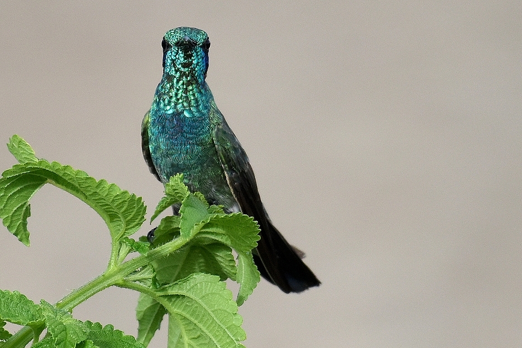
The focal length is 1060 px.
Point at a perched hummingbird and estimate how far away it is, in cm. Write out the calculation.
Location: (211, 153)
Edge pixels: (162, 43), (287, 292)
Size in the image = √((287 - 162)² + (292 - 43)²) = 279 px
True size ≈ 10.9 cm
Depth = focal length × true size / size in the image = 1060 × 10.9 / 279 = 41.4 cm
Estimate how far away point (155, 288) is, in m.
0.30
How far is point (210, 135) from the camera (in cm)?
41.3
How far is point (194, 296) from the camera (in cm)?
29.6
